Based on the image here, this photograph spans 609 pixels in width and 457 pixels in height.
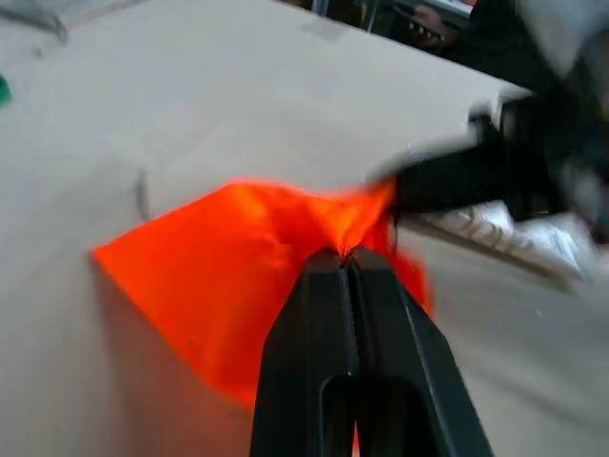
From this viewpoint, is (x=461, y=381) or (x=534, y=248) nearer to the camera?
(x=461, y=381)

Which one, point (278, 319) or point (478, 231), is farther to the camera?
point (478, 231)

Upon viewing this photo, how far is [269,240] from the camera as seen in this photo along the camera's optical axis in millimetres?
123

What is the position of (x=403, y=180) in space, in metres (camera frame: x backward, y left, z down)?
(-0.175, -0.047, -0.023)

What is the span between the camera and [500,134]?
0.172 metres

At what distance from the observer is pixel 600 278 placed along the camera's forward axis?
0.885ft

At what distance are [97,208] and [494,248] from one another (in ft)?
0.846

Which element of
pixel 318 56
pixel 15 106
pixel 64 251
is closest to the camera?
pixel 64 251

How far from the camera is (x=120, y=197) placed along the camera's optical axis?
0.713ft

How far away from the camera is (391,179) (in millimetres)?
178

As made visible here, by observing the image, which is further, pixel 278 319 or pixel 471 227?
pixel 471 227

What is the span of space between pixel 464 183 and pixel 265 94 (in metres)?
0.239

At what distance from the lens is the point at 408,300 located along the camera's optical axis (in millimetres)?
70

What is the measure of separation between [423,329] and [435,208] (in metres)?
0.120

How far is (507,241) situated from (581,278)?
0.201 ft

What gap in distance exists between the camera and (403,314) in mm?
66

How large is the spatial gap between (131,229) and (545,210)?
0.205 m

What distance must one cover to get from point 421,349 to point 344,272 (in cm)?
2.1

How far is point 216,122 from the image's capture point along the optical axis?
30.0cm

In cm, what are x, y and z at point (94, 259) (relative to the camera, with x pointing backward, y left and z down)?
(-18.4, 10.3, 1.4)

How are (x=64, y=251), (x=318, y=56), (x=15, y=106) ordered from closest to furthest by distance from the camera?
(x=64, y=251)
(x=15, y=106)
(x=318, y=56)

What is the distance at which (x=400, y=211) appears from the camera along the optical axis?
0.177 meters

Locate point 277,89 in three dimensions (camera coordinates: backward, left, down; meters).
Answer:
(-0.369, 0.026, -0.139)
